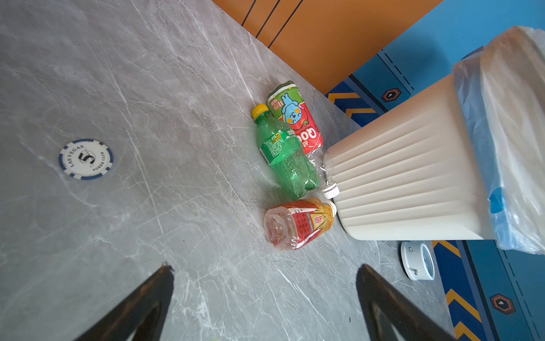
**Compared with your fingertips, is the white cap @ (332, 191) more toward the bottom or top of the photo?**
top

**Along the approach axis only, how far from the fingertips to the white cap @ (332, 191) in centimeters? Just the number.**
23

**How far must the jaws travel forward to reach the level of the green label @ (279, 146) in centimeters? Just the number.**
21

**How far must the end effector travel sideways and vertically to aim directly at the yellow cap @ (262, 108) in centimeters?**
left: 0 / up: 3

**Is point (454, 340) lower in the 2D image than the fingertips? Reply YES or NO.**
YES

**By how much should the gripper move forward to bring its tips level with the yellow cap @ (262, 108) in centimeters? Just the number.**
27

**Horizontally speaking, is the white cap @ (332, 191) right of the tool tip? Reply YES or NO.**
YES

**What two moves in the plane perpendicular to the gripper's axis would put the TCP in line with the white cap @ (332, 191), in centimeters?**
right: 12 / down: 10

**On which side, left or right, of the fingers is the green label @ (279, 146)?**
right

